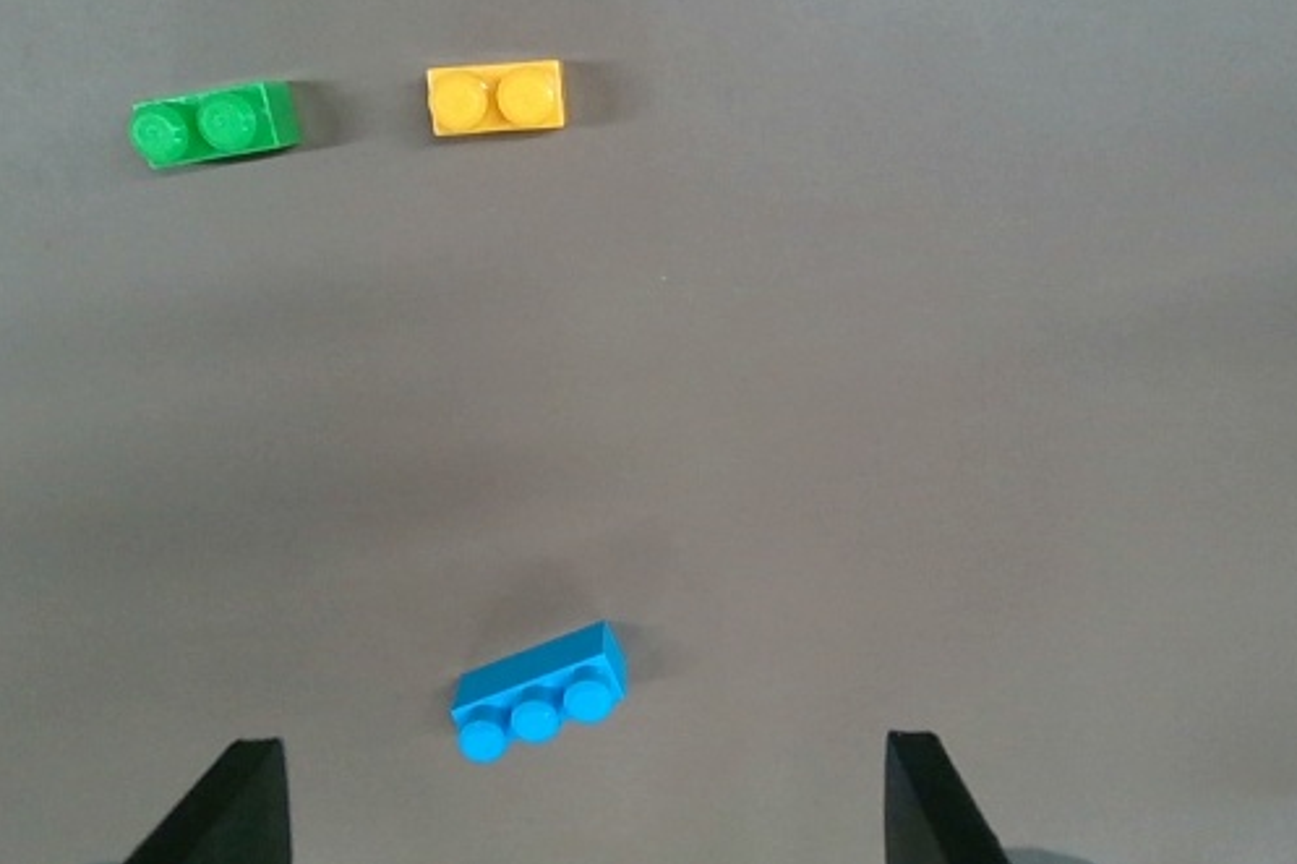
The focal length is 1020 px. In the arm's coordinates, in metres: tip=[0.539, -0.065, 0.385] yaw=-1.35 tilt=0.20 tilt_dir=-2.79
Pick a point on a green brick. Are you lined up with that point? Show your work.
Green brick: pixel (249, 118)
Spot straight below the gripper: (613, 277)
Gap right in the image ≈ -0.163 m
Gap up in the image ≈ 0.090 m
Image right, in the arm's axes = (cos(yaw), sin(yaw)) = (cos(-1.35), sin(-1.35)) = (0.219, -0.976)
Image up, in the arm's axes = (-sin(yaw), cos(yaw)) = (0.976, 0.219)
Move = gap right · image right + gap up · image up = -0.163 · (0.219, -0.976) + 0.090 · (0.976, 0.219) = (0.052, 0.179) m
New position = tip + move = (0.539, -0.065) + (0.052, 0.179) = (0.591, 0.114) m
Distance to move = √(0.052² + 0.179²) = 0.186 m
Lined up (within 0.02 m)? 0.186 ≥ 0.02, so no
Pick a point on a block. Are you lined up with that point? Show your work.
Block: pixel (562, 679)
Spot straight below the gripper: (613, 277)
Gap right in the image ≈ -0.035 m
Gap up in the image ≈ -0.218 m
Image right, in the arm's axes = (cos(yaw), sin(yaw)) = (cos(-1.35), sin(-1.35)) = (0.219, -0.976)
Image up, in the arm's axes = (-sin(yaw), cos(yaw)) = (0.976, 0.219)
Move = gap right · image right + gap up · image up = -0.035 · (0.219, -0.976) + (-0.218) · (0.976, 0.219) = (-0.220, -0.014) m
New position = tip + move = (0.539, -0.065) + (-0.220, -0.014) = (0.319, -0.079) m
Distance to move = √((-0.220)² + (-0.014)²) = 0.220 m
Lined up (within 0.02 m)? 0.220 ≥ 0.02, so no
